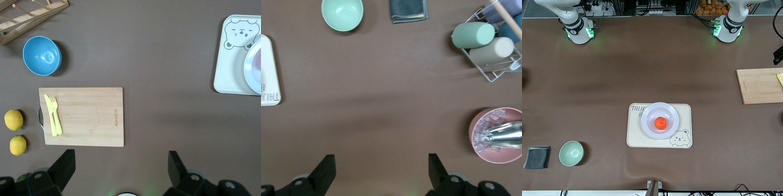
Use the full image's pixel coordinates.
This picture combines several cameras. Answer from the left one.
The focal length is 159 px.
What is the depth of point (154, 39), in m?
0.56
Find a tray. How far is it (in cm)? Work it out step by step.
Location: (232, 61)
Edges: (236, 94), (237, 14)
Span in pixels = sqrt((237 - 236)^2 + (94 - 14)^2) = 80 px
Physical span ≈ 27.3 cm
Distance = focal length * physical span / span in pixels = 159 * 27.3 / 80 = 54.3 cm
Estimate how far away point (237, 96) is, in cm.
58.3
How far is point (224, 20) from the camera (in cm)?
54.0
